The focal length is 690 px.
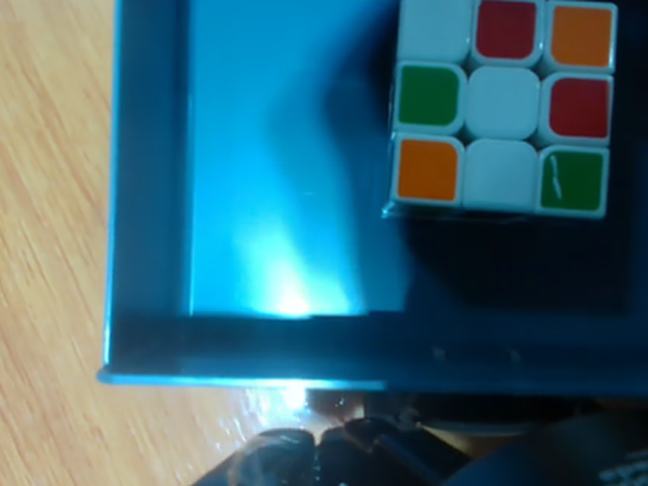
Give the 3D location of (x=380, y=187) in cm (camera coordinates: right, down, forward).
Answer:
(2.0, -1.9, 23.9)

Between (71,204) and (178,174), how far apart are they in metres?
0.042

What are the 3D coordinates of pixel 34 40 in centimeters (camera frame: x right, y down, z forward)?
(-10.1, -7.1, 24.9)

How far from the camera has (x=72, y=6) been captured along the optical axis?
24.9 cm

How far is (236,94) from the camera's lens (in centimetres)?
24.2

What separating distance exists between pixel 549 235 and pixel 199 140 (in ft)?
0.410

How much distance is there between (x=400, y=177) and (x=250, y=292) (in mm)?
77

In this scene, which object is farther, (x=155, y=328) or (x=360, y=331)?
(x=360, y=331)

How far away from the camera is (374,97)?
0.239m

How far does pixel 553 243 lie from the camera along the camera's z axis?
0.236 m

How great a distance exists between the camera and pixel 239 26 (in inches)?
9.51

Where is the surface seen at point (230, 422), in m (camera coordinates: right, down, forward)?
(-0.033, 0.063, 0.244)

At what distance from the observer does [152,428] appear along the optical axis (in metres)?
0.245

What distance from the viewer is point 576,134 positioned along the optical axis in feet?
0.618

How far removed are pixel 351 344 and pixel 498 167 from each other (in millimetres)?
83

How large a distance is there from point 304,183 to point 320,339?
0.179 ft

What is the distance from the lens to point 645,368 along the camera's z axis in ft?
0.682

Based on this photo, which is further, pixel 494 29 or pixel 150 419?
pixel 150 419

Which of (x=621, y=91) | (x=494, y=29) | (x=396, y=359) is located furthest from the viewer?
(x=621, y=91)

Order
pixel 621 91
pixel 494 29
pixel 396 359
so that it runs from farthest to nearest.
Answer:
1. pixel 621 91
2. pixel 396 359
3. pixel 494 29

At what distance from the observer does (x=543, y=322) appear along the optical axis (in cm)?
23.6

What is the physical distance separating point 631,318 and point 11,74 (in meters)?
0.231

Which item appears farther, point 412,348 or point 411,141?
point 412,348
